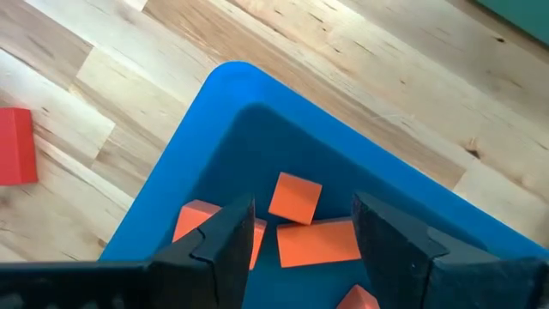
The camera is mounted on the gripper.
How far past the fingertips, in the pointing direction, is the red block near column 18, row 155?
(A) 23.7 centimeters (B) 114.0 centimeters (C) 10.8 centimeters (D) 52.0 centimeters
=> (C)
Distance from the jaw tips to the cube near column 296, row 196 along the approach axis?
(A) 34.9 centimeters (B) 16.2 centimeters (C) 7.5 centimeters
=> (C)
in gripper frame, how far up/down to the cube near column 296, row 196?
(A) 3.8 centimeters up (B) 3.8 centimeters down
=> (B)
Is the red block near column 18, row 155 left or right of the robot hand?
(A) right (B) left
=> (B)
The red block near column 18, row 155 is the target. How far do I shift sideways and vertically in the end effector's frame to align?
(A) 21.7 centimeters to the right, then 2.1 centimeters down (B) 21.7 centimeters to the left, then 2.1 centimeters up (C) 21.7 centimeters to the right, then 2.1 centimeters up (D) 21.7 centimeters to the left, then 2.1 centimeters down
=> (D)
